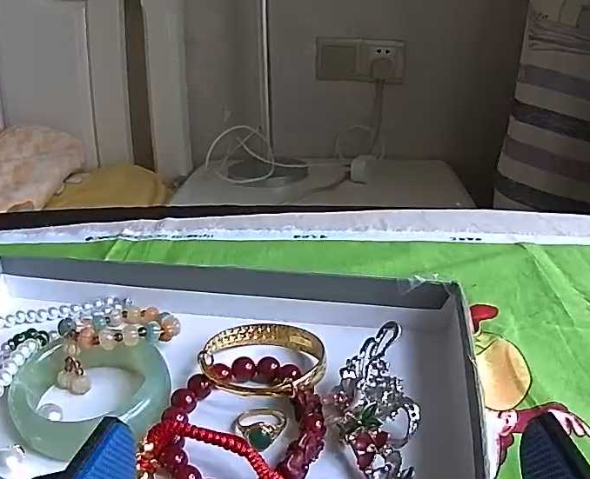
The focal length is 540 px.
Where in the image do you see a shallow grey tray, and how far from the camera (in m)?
(469, 369), 0.212 m

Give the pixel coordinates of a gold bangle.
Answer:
[261, 355]

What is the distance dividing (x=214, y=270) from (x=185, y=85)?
0.837 meters

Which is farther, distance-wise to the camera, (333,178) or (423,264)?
(333,178)

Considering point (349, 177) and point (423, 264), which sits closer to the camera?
point (423, 264)

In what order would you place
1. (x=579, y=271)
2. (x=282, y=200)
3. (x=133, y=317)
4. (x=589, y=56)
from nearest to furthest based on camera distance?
(x=133, y=317) < (x=579, y=271) < (x=589, y=56) < (x=282, y=200)

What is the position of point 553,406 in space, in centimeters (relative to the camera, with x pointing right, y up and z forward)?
(12.2, -7.8, 22.3)

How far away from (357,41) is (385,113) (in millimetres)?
159

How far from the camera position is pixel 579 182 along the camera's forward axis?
2.352 feet

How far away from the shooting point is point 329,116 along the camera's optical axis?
1069 mm

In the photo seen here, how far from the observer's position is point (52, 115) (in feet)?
3.493

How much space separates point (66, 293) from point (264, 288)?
129 mm

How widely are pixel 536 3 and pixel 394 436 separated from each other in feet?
2.494

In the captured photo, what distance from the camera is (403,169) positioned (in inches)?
40.03

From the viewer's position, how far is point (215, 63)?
1.037m

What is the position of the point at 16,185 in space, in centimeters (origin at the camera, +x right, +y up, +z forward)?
(-49.8, 10.4, 86.4)

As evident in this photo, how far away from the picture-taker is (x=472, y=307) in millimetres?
306

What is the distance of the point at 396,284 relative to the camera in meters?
0.277

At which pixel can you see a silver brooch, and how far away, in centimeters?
(378, 413), 20.2 centimeters

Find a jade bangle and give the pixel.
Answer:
(90, 394)

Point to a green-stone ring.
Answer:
[261, 429]

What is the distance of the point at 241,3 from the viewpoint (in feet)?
3.234
